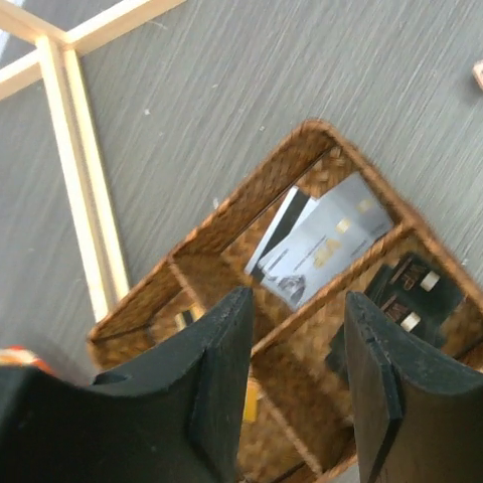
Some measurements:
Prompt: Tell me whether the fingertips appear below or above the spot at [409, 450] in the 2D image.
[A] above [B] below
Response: A

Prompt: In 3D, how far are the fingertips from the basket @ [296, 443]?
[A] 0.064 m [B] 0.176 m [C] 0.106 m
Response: B

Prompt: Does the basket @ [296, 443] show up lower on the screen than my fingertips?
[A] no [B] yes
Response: B

